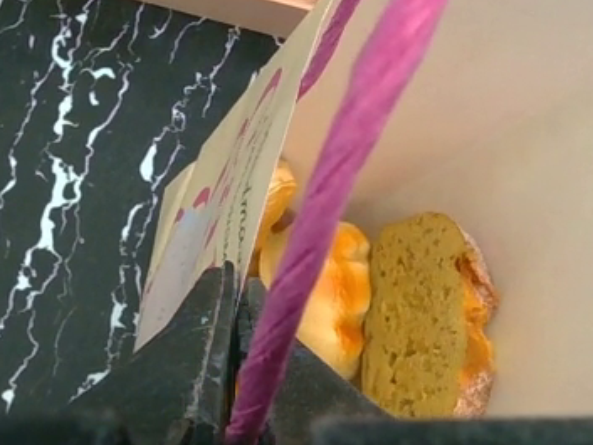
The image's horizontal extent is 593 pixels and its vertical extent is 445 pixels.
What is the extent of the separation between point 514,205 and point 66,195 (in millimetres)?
290

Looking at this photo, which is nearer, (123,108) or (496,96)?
(496,96)

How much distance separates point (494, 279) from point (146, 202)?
24.1cm

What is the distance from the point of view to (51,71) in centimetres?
49.2

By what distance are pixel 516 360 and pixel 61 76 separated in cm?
35.7

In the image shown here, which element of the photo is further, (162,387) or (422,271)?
(422,271)

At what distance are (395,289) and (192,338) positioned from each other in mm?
216

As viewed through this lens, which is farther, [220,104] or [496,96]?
[220,104]

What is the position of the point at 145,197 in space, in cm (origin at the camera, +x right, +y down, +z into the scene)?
(-9.7, -1.6, 46.0)

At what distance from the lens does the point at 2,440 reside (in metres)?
0.034

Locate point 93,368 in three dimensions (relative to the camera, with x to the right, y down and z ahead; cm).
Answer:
(-12.1, 8.6, 42.5)

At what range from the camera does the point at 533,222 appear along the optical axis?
0.283 m

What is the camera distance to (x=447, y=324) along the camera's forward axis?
29.4 centimetres

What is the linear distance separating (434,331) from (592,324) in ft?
0.200

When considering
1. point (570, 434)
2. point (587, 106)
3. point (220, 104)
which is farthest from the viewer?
point (220, 104)

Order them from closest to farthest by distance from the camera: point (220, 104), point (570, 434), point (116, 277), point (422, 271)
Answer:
point (570, 434) → point (422, 271) → point (116, 277) → point (220, 104)

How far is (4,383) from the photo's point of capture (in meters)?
0.423

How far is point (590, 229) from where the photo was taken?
0.872 feet

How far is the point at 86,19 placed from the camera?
0.505 meters

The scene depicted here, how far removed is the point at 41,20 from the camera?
50.6cm

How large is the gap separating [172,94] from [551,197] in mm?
283

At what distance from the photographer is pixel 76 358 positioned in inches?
16.83

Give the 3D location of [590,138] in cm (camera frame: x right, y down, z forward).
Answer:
(10.5, -3.0, 26.6)
